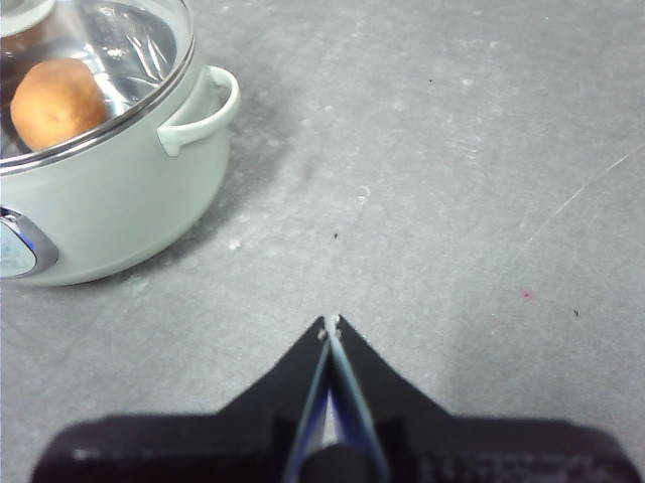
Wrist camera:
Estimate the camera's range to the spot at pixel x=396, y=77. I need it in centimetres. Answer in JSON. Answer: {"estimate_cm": 51.2}
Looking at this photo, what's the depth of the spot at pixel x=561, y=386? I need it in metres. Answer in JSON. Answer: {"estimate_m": 0.313}
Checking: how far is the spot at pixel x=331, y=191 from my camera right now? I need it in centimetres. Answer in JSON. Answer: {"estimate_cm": 41.8}
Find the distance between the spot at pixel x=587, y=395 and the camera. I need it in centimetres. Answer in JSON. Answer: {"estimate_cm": 30.9}
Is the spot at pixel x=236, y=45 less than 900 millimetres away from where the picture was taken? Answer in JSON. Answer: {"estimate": true}
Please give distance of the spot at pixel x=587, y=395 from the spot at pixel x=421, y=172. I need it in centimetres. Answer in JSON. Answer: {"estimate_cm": 22.6}
